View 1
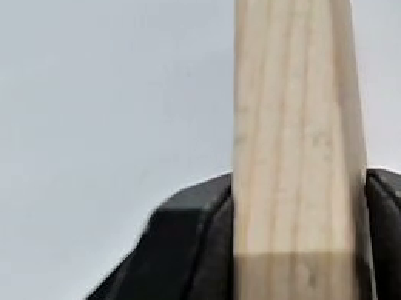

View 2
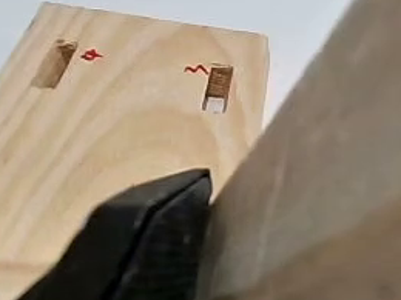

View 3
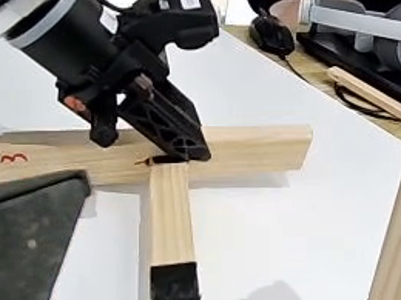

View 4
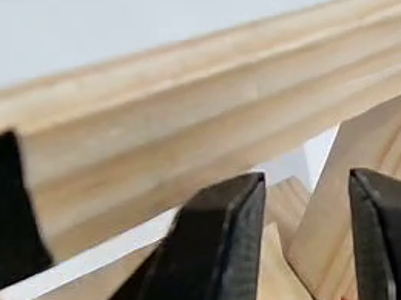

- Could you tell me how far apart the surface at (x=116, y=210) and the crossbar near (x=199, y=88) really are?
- The 3D distance between the surface at (x=116, y=210) and the crossbar near (x=199, y=88) comes to 2.5 centimetres.
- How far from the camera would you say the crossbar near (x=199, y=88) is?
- From where the picture was taken, the crossbar near (x=199, y=88) is about 7.9 centimetres away.
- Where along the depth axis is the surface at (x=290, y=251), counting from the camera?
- In this image, the depth of the surface at (x=290, y=251) is roughly 19.3 centimetres.
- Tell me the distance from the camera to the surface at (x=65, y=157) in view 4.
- The camera sees the surface at (x=65, y=157) in view 4 at a depth of 7.4 centimetres.
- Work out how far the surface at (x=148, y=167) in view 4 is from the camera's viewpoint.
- The distance from the camera to the surface at (x=148, y=167) in view 4 is 8.3 centimetres.
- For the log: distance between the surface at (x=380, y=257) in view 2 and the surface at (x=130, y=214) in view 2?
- The direct distance between the surface at (x=380, y=257) in view 2 and the surface at (x=130, y=214) in view 2 works out to 4.0 centimetres.
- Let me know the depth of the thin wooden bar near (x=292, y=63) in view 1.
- The thin wooden bar near (x=292, y=63) in view 1 lies at roughly 9.1 centimetres from the camera.
